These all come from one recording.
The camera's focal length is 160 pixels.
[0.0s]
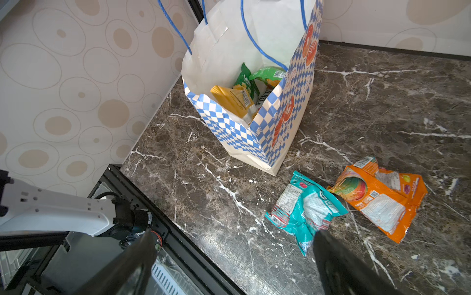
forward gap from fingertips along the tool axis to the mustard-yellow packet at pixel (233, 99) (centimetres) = 28.3
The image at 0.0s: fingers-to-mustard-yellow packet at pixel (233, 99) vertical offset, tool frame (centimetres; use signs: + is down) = -1.5
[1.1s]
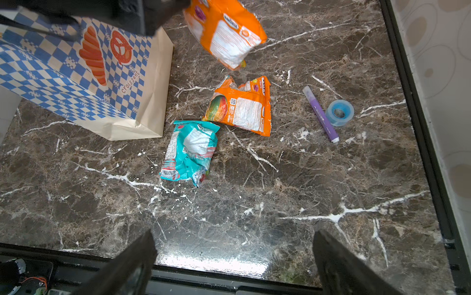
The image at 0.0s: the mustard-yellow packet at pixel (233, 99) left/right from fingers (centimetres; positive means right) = -0.5
